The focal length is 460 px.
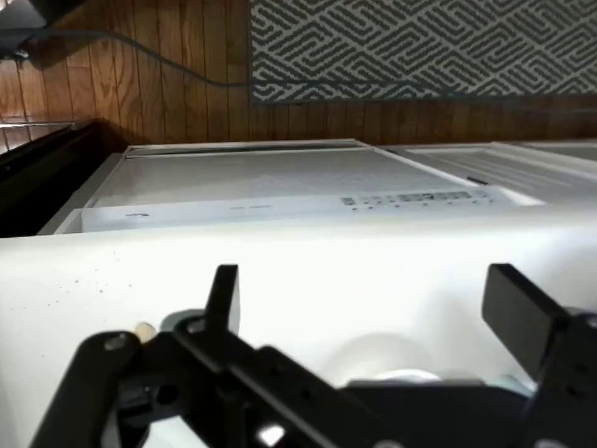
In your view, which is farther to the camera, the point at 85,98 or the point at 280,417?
the point at 85,98

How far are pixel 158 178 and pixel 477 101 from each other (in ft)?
3.318

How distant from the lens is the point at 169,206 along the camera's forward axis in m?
0.573

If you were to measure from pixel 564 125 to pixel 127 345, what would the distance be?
1.642 meters

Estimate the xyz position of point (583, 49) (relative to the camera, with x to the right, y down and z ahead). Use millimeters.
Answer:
(830, -511, 1382)

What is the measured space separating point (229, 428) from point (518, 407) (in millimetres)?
58

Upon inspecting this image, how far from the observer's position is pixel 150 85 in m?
1.228

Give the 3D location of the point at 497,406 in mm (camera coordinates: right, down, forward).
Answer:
(39, 36, 91)

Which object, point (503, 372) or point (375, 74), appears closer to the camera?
point (503, 372)

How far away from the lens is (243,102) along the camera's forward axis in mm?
1279

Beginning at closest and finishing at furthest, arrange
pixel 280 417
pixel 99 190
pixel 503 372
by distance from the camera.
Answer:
pixel 280 417 → pixel 503 372 → pixel 99 190

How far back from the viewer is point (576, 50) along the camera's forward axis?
54.22 inches

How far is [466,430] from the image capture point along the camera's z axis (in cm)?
8.5

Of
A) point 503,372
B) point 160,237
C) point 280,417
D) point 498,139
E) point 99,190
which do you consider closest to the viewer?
point 280,417

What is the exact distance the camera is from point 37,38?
1.151 metres

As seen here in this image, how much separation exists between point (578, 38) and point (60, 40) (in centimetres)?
144.5

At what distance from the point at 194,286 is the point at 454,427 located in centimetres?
35.3

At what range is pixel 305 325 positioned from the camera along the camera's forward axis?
458 mm

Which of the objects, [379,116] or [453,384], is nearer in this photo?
[453,384]

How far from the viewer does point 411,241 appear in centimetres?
45.7

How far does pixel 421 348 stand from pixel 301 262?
0.177 meters

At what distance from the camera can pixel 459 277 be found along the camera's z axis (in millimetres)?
485

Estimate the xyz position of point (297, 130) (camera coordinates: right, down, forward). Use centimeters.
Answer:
(-0.4, -27.1, 132.4)
